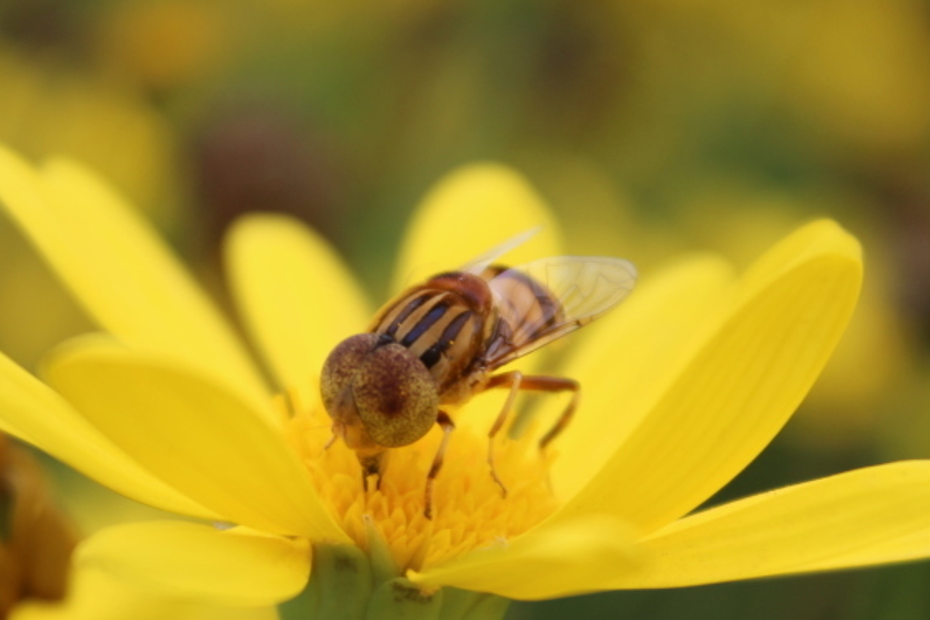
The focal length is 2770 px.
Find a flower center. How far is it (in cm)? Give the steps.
Position in the image: (403, 490)
Endpoints: (293, 450), (552, 510)
Size in pixels = √((552 − 293)² + (510 − 450)²) = 266 px
True size ≈ 1.1 cm
Depth = focal length × true size ÷ size in pixels = 2770 × 1.1 ÷ 266 = 11.5 cm
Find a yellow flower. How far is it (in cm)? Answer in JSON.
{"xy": [479, 534], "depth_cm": 11.5}
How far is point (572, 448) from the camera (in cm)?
13.0
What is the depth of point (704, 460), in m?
0.108
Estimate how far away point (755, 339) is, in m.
0.105
